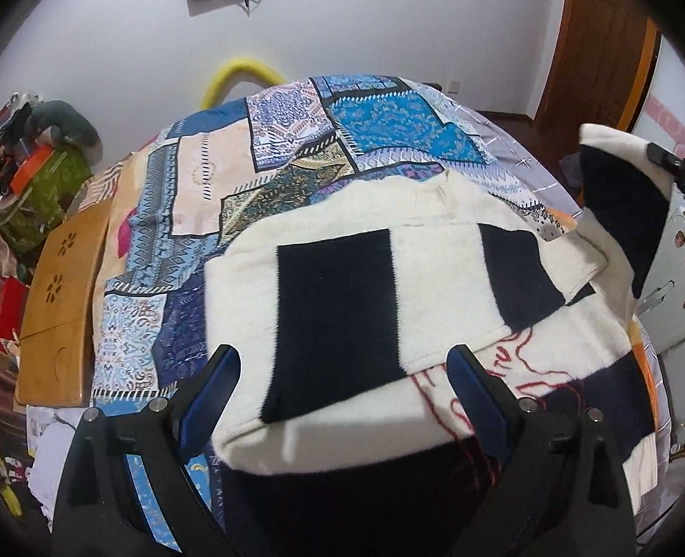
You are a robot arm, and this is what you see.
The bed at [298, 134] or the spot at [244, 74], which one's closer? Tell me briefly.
The closer one is the bed at [298, 134].

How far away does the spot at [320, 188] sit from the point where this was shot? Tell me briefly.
35 centimeters, roughly.

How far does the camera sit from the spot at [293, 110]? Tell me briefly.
That's 50 centimeters.

